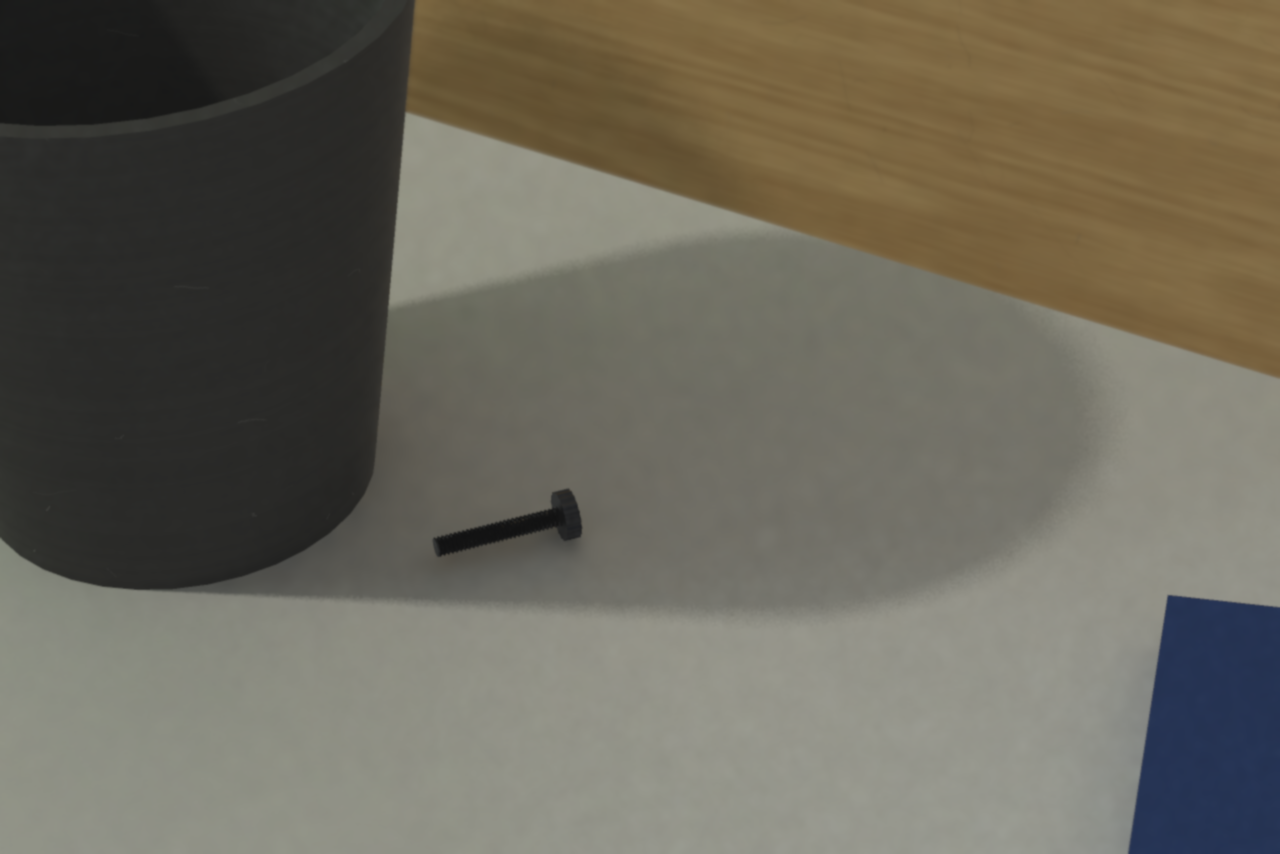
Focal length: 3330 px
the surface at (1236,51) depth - 771mm
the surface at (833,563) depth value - 464mm
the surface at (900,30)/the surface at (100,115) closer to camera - The surface at (100,115)
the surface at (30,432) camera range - 447mm
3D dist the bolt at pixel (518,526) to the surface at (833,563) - 44mm
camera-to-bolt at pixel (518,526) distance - 466mm
